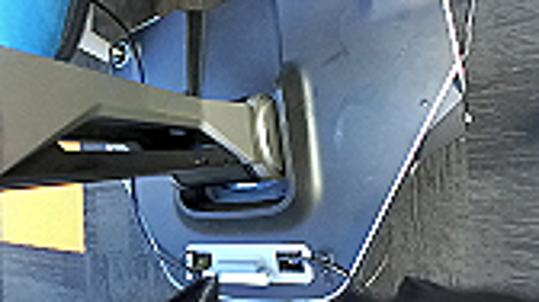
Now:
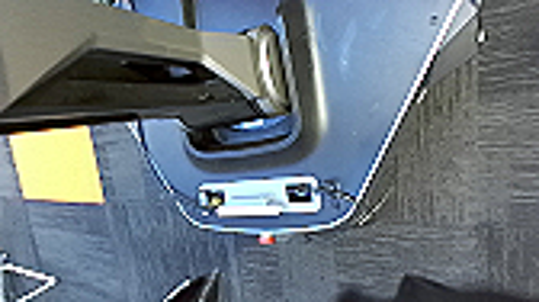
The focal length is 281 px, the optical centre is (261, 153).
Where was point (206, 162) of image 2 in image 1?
[196, 221]
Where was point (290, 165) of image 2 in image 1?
[282, 231]
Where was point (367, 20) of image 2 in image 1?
[360, 97]
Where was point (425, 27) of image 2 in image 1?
[415, 108]
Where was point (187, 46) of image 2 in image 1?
[188, 114]
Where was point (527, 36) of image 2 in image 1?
[511, 118]
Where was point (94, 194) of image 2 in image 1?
[76, 242]
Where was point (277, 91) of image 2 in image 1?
[272, 156]
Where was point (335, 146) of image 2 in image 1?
[328, 214]
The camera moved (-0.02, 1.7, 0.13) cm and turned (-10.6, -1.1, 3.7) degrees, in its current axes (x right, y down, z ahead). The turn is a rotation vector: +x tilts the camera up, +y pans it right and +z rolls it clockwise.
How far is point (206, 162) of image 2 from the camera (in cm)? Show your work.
Same point in image 1: (196, 221)
Lens distortion: small
Without the rotation = (196, 221) rotated by (10.6, 1.1, -3.7) degrees = (206, 171)
Disparity in y = 171 - 162 = 9 px, too small to triangulate
Depth by eye: about 50.2 cm
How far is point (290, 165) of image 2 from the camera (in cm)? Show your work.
Same point in image 1: (282, 231)
Lens distortion: small
Without the rotation = (282, 231) rotated by (10.6, 1.1, -3.7) degrees = (290, 176)
Disparity in y = 176 - 165 = 11 px
Pixels from centre = 176 - 153 = 23 px
Depth = (focal length * move down - pixels from centre * move ahead) / disparity = (281 * 1.7 - 23 * 0.13) / 11 = (477.7 - 2.99) / 11 = 474.71 / 11 = 43.2 cm
